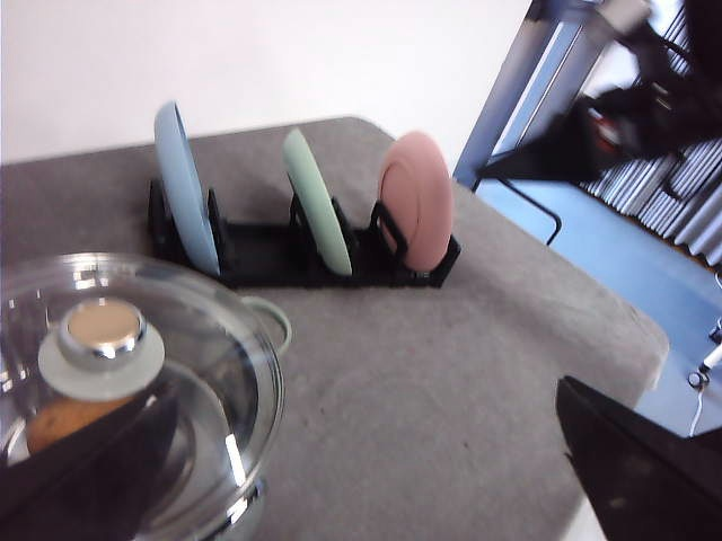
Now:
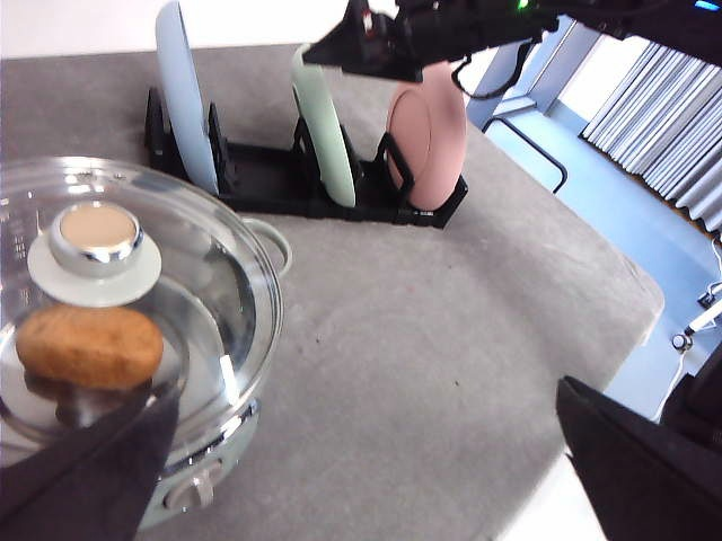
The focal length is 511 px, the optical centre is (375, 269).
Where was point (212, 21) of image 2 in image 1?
[208, 112]
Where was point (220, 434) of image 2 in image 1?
[227, 518]
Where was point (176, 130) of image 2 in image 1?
[177, 217]
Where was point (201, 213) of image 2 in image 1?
[202, 297]
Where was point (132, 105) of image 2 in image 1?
[135, 195]
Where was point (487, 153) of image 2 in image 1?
[478, 211]
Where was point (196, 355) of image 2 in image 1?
[203, 437]
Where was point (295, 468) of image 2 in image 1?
out of view
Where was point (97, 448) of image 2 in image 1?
on the gripper
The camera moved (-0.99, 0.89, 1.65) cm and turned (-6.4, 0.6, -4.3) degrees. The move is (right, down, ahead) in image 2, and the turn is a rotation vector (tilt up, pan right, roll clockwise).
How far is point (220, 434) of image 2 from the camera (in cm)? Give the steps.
In image 1: (227, 518)
Lens distortion: small
Without the rotation = (227, 518) rotated by (6.4, -0.6, 4.3) degrees = (213, 440)
Disparity in x = 213 - 220 = -7 px, too small to triangulate
Depth by eye ~ 32.7 cm
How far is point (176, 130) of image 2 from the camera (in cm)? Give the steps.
In image 1: (177, 217)
Lens distortion: small
Without the rotation = (177, 217) rotated by (6.4, -0.6, 4.3) degrees = (174, 143)
Disparity in y = 143 - 130 = 13 px
Pixels from centre = 143 - 269 = -126 px
Depth = (focal length * move down - pixels from centre * move ahead) / disparity = (511 * 0.89 - (-126) * 1.65) / 13 = (454.79 - (-207.9)) / 13 = 662.69 / 13 = 51.0 cm
